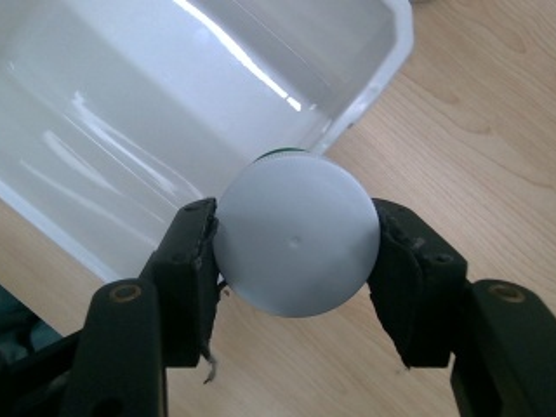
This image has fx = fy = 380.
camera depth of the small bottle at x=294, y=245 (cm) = 8.8
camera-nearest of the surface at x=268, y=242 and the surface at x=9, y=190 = surface at x=268, y=242
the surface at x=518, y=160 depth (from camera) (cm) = 28.9
